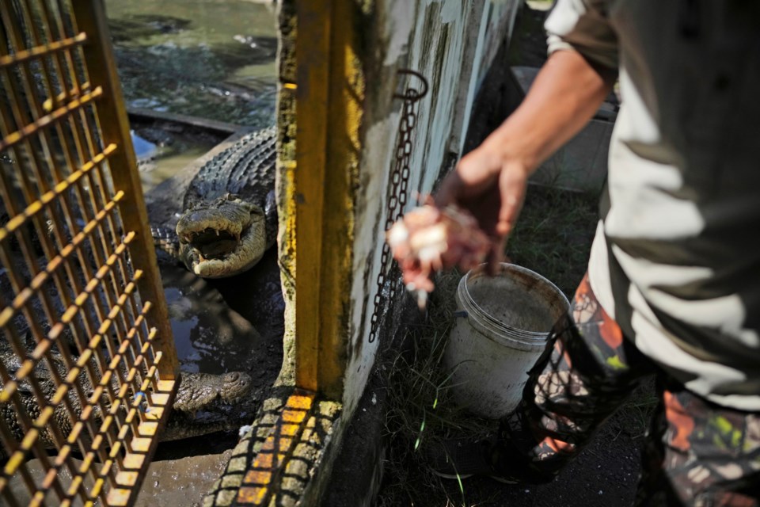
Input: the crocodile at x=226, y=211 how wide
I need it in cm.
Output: roughly 43.6 cm
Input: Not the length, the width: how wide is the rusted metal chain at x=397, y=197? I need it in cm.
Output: roughly 3.6 cm
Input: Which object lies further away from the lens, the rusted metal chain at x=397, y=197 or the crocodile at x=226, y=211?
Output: the crocodile
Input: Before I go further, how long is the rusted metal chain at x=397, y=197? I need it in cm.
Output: roughly 58.1 cm
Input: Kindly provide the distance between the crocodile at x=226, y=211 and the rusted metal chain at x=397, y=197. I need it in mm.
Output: roughly 1343 mm
